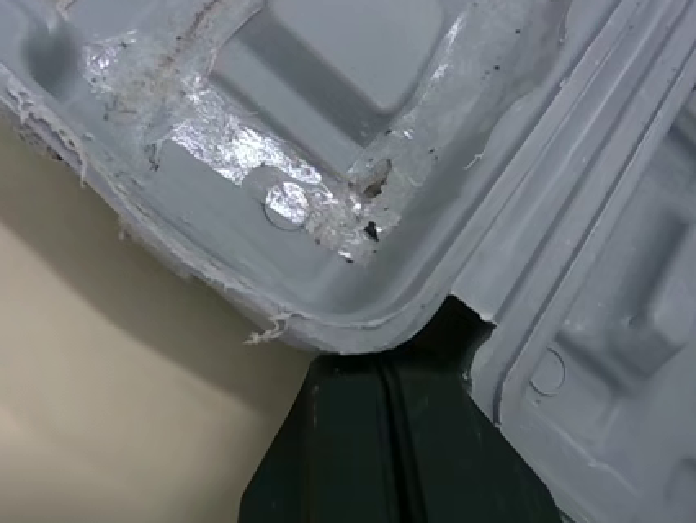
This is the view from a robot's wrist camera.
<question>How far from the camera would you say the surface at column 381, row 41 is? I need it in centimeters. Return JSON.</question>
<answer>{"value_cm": 10.4}</answer>
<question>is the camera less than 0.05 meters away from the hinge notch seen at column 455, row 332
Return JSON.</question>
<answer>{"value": false}</answer>
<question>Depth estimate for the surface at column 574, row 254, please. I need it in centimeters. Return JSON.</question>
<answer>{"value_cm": 9.7}</answer>
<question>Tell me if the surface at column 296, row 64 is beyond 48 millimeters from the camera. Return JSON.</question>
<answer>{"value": true}</answer>
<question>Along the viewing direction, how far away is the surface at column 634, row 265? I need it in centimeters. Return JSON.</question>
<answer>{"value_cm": 11.2}</answer>
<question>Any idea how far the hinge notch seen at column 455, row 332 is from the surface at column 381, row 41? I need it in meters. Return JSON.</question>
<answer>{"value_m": 0.049}</answer>
